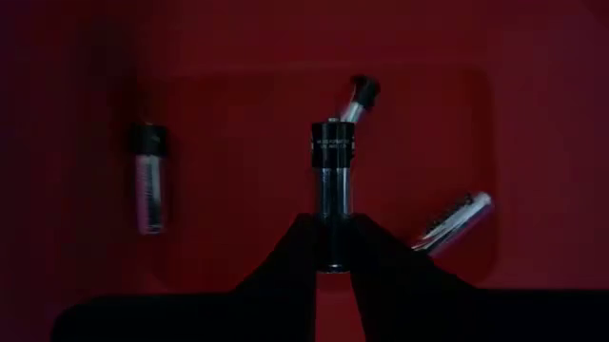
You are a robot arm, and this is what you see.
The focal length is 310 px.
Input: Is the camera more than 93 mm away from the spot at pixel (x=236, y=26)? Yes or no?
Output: Yes.
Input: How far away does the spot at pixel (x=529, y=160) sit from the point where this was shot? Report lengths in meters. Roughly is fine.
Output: 0.14 m.
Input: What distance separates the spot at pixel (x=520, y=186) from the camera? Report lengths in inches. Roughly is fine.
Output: 6 in.
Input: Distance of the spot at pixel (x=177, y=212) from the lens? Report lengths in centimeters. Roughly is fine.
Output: 15 cm.
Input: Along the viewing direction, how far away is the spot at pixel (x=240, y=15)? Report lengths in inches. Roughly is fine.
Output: 6 in.
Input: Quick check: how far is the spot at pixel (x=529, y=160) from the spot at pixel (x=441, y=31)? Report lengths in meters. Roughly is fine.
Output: 0.07 m.
